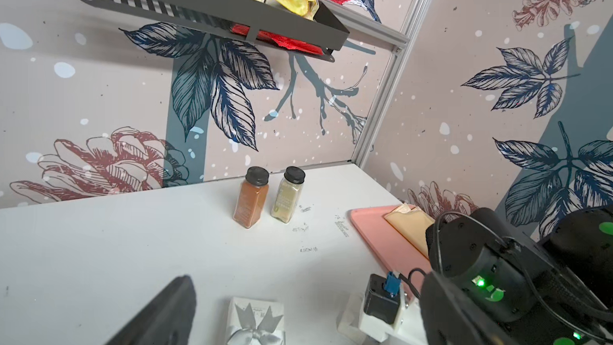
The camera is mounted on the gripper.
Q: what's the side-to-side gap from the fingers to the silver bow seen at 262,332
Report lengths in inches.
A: 2.1 to the left
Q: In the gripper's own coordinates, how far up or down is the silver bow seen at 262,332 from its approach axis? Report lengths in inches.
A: 10.2 down
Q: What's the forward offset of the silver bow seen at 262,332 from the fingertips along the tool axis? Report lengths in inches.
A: 5.0
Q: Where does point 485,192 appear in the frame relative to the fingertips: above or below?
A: above
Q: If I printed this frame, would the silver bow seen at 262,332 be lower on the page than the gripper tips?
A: yes
